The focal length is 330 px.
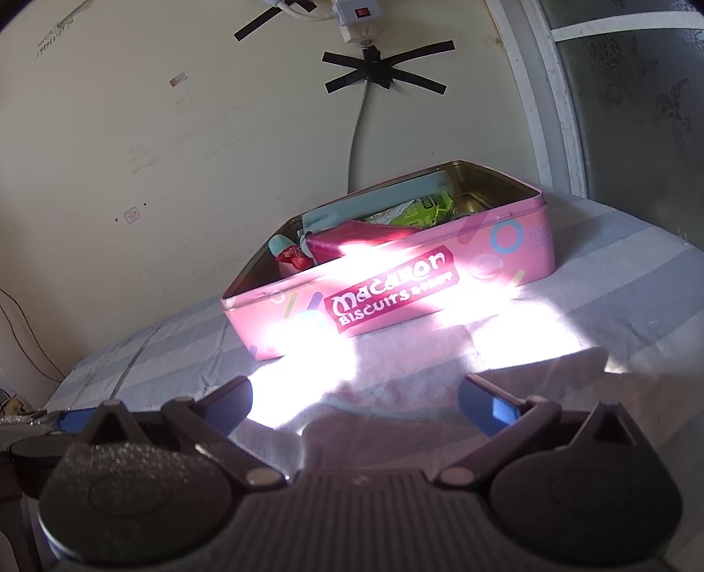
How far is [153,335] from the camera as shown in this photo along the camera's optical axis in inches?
20.21

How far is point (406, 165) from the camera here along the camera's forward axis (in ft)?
1.669

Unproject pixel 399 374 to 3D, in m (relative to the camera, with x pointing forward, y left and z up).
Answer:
(0.223, -0.027, -0.049)

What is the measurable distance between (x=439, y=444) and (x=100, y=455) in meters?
0.161

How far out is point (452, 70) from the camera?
1.415 ft

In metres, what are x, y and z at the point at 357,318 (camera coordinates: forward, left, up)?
(0.270, 0.003, -0.011)

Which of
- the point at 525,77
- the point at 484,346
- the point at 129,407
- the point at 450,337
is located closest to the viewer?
the point at 484,346

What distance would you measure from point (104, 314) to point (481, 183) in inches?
30.38

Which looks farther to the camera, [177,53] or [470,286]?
[177,53]

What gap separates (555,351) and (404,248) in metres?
0.129

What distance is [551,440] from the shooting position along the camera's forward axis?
0.074 metres

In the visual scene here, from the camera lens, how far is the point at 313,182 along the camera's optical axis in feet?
1.661

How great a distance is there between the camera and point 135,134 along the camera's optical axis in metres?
0.413

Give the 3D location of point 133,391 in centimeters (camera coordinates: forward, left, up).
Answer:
(35.4, 30.5, -11.7)

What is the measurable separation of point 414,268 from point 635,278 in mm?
188

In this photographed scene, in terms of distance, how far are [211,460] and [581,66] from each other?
614mm

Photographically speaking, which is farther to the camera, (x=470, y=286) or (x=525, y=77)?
(x=525, y=77)

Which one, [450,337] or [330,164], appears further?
[330,164]

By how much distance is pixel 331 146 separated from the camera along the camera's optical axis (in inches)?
18.94

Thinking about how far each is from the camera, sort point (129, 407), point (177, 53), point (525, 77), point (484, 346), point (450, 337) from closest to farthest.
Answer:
point (484, 346) → point (450, 337) → point (129, 407) → point (177, 53) → point (525, 77)

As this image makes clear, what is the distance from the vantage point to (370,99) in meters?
0.449

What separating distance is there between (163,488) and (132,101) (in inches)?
24.66

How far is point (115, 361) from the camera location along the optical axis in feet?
1.581
